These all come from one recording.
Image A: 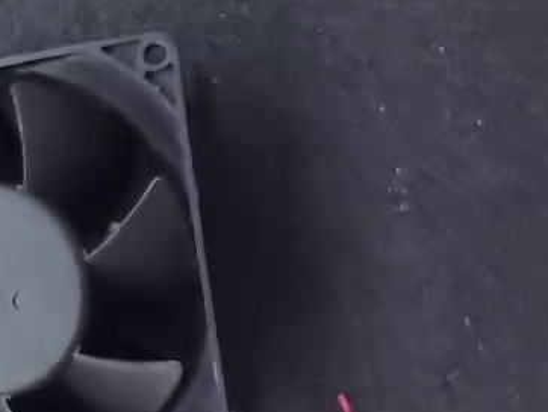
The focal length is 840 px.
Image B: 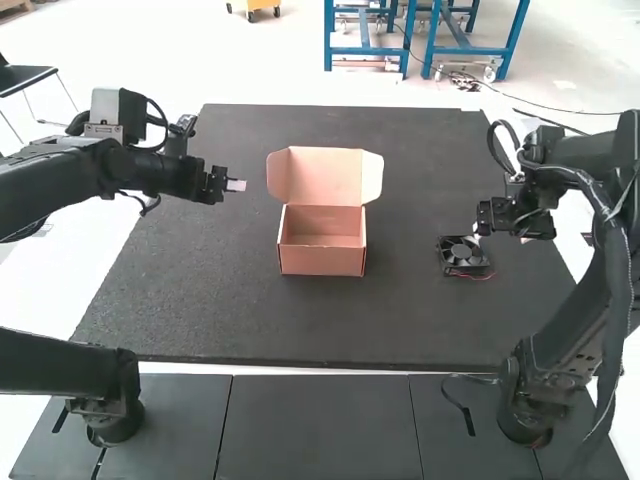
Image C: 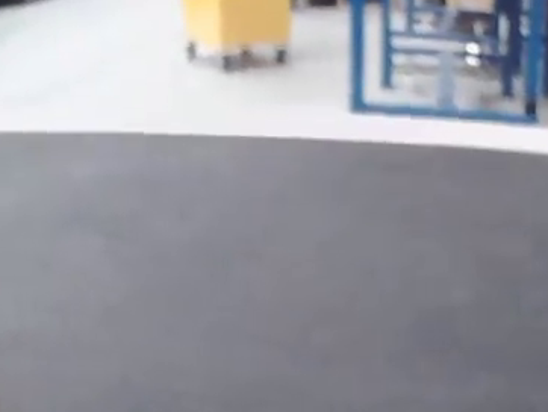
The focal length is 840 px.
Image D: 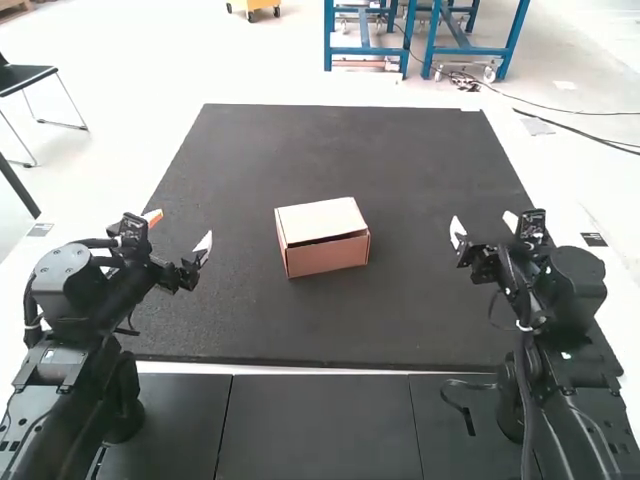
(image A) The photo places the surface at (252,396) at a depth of 19.0 centimeters.
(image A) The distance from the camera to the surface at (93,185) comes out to 16.9 centimeters.
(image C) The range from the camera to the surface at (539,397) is 47.6 centimeters.
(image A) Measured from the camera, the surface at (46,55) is 16.1 centimeters away.
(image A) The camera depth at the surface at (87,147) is 16.8 centimeters.
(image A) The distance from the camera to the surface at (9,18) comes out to 19.4 centimeters.
